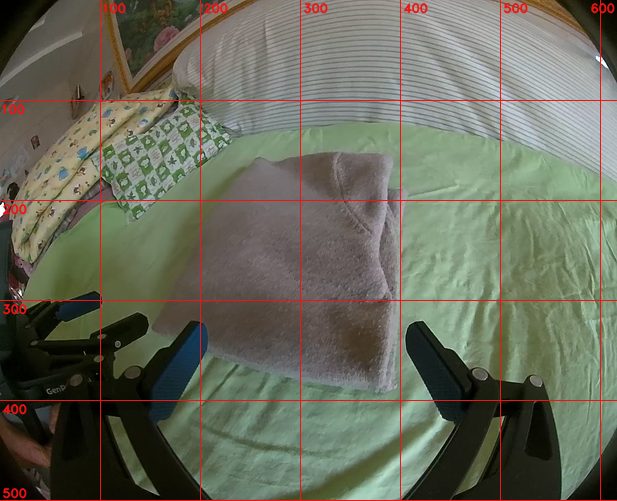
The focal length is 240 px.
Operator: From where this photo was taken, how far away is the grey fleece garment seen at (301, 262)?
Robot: The grey fleece garment seen at (301, 262) is at a depth of 198 millimetres.
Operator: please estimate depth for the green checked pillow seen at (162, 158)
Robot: Looking through the camera, the green checked pillow seen at (162, 158) is about 448 millimetres away.
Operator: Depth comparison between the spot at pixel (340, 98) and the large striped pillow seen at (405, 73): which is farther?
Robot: Ranking the spot at pixel (340, 98) and the large striped pillow seen at (405, 73) by depth, the farther comes out as the spot at pixel (340, 98).
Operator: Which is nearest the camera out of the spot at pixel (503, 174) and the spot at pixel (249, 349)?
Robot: Between the spot at pixel (503, 174) and the spot at pixel (249, 349), the one that comes first in depth is the spot at pixel (249, 349).
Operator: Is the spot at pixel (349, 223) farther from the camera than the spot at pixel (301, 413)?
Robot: yes
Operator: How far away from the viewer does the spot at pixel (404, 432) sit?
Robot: The estimated depth of the spot at pixel (404, 432) from the camera is 128 millimetres.
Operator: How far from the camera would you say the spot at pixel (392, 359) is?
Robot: The distance between the lens and the spot at pixel (392, 359) is 151 millimetres.
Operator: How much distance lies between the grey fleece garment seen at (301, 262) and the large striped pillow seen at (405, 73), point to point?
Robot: distance from the grey fleece garment seen at (301, 262) to the large striped pillow seen at (405, 73) is roughly 388 millimetres
